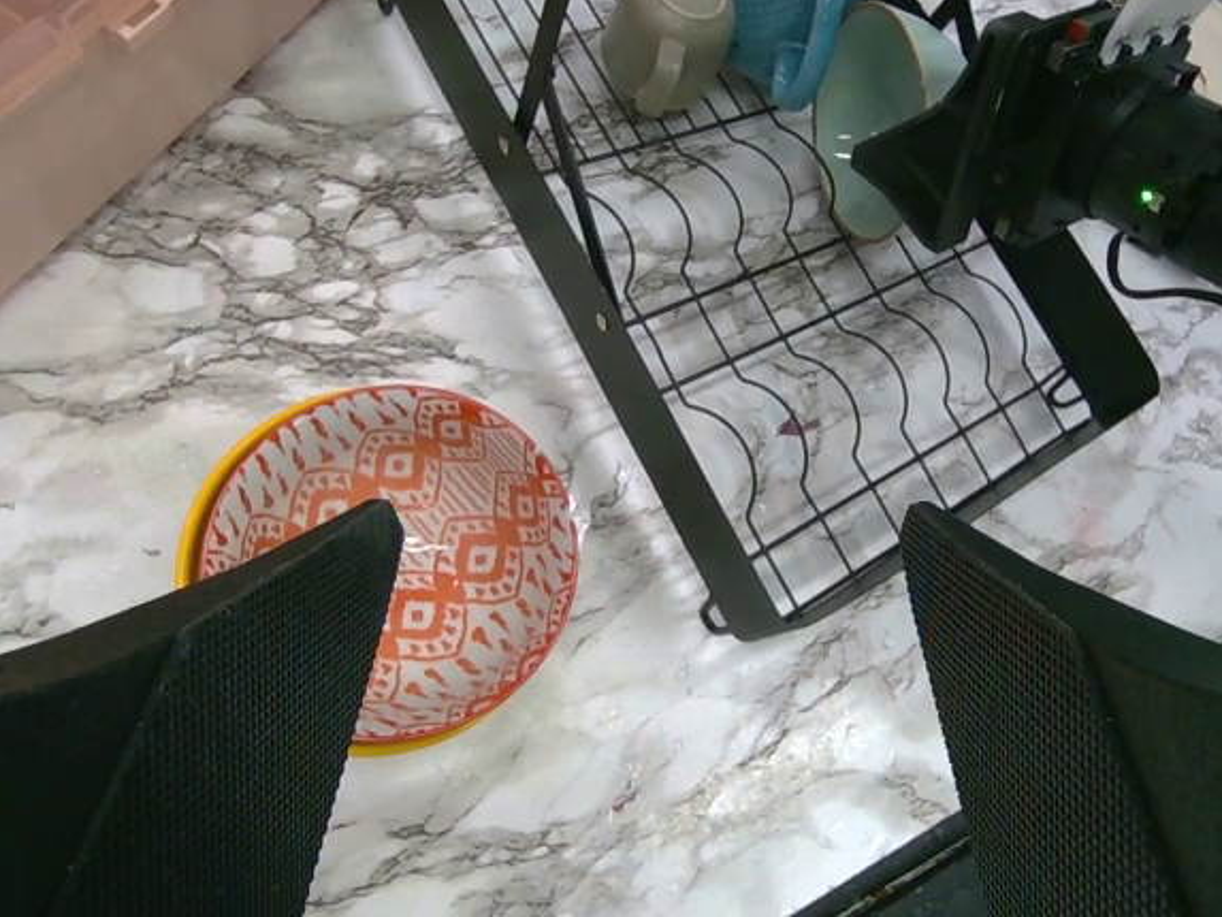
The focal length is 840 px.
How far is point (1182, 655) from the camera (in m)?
0.080
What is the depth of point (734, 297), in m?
0.463
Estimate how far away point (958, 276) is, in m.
0.528
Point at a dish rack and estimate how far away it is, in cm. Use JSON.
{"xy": [805, 382], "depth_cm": 46.1}
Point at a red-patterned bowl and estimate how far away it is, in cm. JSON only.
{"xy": [483, 596], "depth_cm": 31.3}
